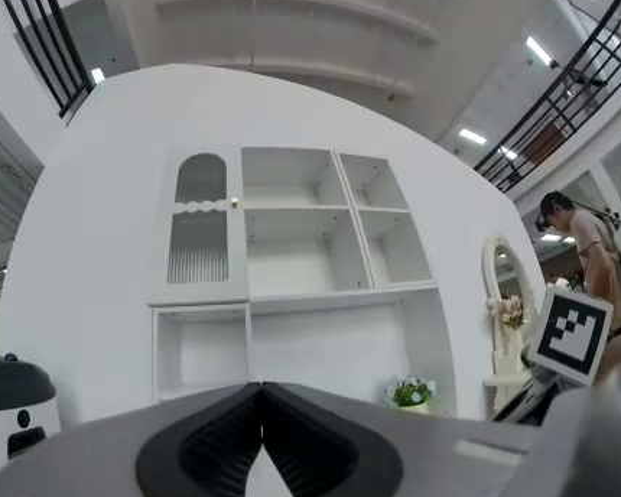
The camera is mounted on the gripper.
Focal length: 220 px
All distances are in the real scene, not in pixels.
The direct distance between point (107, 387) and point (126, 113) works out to 179.7 cm.
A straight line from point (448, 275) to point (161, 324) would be 136.4 cm long.
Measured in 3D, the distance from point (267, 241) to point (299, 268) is 18.0 cm.
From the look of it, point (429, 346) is 79.0 cm from the camera.
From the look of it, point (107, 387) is 50.2 cm from the camera.
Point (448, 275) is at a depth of 115.9 cm.
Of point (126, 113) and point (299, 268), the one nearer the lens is point (299, 268).
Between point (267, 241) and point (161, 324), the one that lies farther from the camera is point (267, 241).
